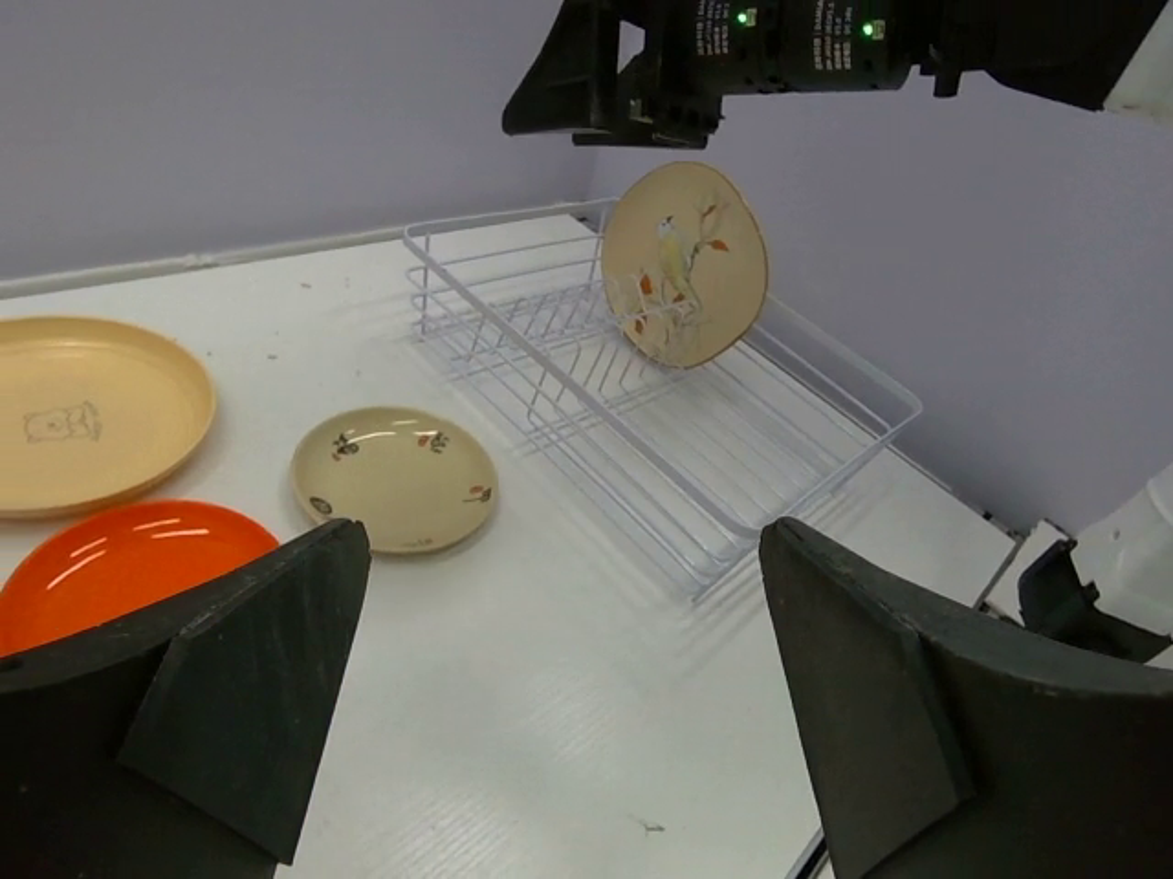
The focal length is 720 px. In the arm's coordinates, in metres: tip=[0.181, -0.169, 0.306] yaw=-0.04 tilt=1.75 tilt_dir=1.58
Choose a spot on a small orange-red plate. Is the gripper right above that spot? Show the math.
Small orange-red plate: pixel (132, 557)
Where the gripper would land: below the image
Error right in the image ~ -0.202 m
Error up in the image ~ 0.186 m
Image right, in the arm's axes = (cos(yaw), sin(yaw)) = (cos(-0.04), sin(-0.04)) = (0.999, -0.040)
Image up, in the arm's axes = (-sin(yaw), cos(yaw)) = (0.040, 0.999)
Move = error right * image right + error up * image up = -0.202 * (0.999, -0.040) + 0.186 * (0.040, 0.999) = (-0.194, 0.194) m
Goal = tip + move = (0.181, -0.169) + (-0.194, 0.194) = (-0.013, 0.025) m
Distance to move = sqrt((-0.194)**2 + 0.194**2) = 0.274 m
Lined up (within 0.02 m)? 0.274 >= 0.02, so no
